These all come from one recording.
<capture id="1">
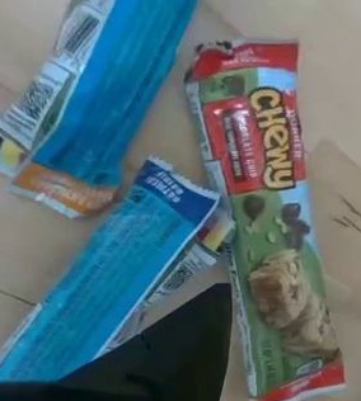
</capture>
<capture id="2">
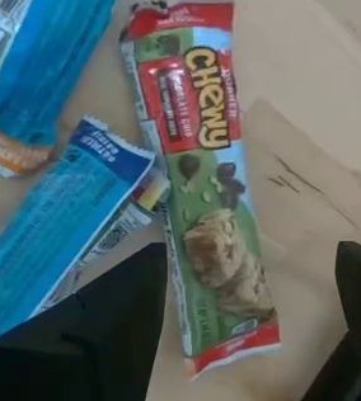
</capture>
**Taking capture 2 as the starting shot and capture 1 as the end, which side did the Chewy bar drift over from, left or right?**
left

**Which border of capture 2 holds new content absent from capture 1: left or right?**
right

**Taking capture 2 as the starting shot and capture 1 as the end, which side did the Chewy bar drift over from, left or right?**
left

